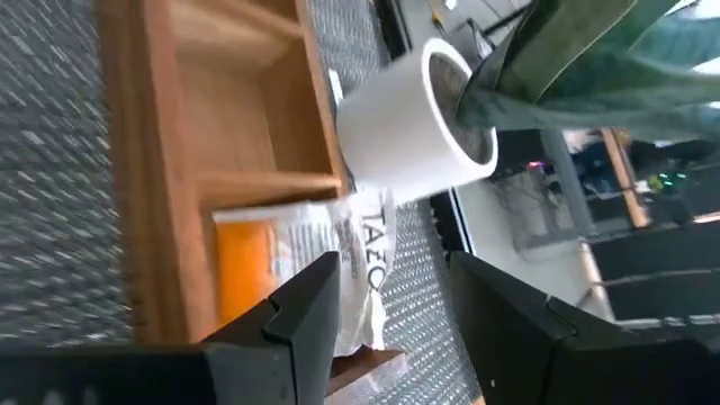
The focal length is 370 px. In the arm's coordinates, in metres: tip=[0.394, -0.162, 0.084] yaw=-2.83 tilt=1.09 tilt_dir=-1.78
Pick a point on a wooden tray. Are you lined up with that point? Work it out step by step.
Wooden tray: pixel (223, 142)
Going straight down, the gripper lands at: (249, 313)
Offset right in the picture ≈ -0.033 m
Offset up in the picture ≈ 0.075 m
Picture right, in the arm's axes = (cos(yaw), sin(yaw)) = (cos(-2.83), sin(-2.83)) = (-0.952, -0.307)
Picture up, in the arm's axes = (-sin(yaw), cos(yaw)) = (0.307, -0.952)
Move = offset right × picture right + offset up × picture up = -0.033 × (-0.952, -0.307) + 0.075 × (0.307, -0.952) = (0.054, -0.061) m
Target = tip + move = (0.394, -0.162) + (0.054, -0.061) = (0.448, -0.223) m
Length of the move = √(0.054² + (-0.061)²) = 0.081 m
Lined up (within 0.02 m)? 0.081 ≥ 0.02, so no
